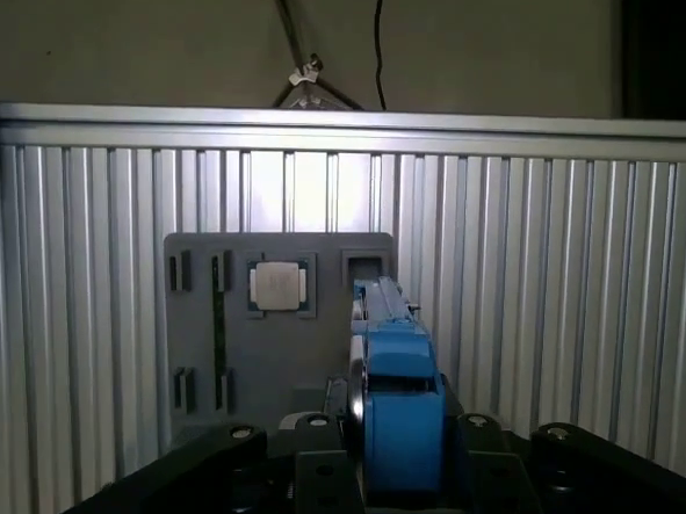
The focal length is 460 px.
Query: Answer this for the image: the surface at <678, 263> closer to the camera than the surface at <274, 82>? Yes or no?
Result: yes
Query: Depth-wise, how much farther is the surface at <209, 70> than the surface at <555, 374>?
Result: 72.0 centimetres
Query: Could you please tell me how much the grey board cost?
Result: Sorry, the photo can't show that.
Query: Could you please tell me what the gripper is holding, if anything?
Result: It appears to be holding a blue object with a shiny, rounded metallic part on its left side.
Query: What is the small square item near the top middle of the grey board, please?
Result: It looks like a computer processor chip.
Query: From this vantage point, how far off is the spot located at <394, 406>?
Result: 12.1 centimetres
